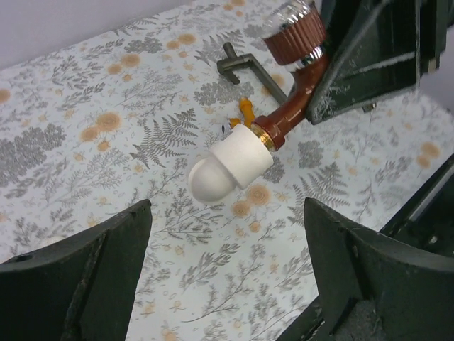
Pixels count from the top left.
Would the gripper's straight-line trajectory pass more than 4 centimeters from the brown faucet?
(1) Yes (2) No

1

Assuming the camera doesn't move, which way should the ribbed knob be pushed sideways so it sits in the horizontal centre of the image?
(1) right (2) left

2

